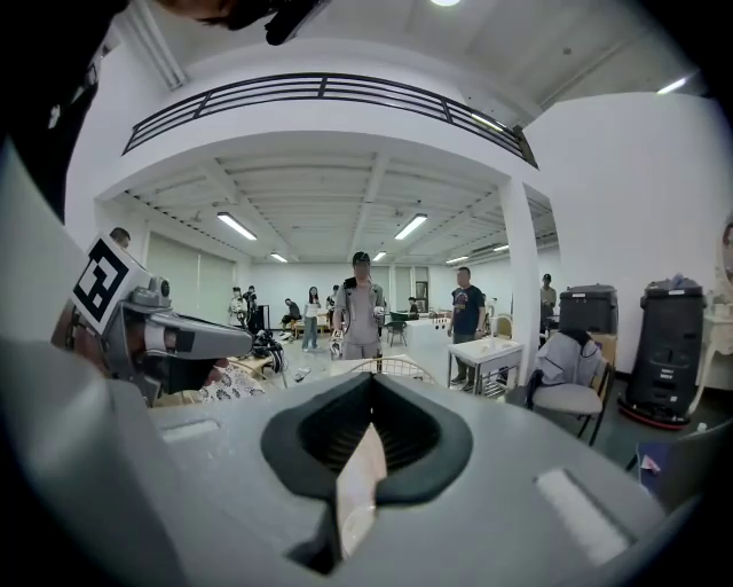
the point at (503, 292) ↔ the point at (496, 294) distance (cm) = 28
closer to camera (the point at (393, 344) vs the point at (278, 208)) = point at (278, 208)
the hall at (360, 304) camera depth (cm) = 172
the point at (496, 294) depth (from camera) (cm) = 477
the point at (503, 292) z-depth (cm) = 450
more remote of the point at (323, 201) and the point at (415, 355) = point at (415, 355)
